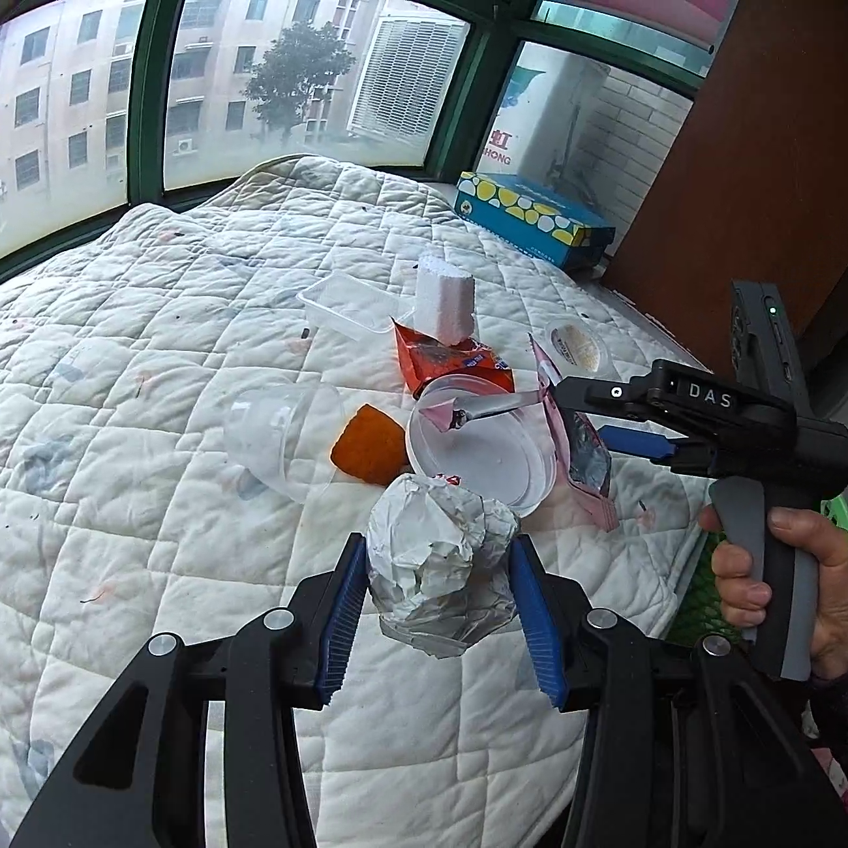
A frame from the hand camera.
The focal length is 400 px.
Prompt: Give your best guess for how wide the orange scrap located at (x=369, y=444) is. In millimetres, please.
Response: About 44 millimetres across.

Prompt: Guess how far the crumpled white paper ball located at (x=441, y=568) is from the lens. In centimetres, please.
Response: Roughly 10.2 centimetres from the viewpoint.

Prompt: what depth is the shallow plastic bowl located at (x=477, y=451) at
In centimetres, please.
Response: About 25.9 centimetres.

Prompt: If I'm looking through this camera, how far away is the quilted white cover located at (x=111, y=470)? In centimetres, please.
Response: Estimated at 18.6 centimetres.

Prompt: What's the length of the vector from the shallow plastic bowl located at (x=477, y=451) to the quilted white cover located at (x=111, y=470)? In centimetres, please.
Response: Roughly 23.6 centimetres.

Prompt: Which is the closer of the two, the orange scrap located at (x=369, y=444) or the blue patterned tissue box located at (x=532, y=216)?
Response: The closer one is the orange scrap.

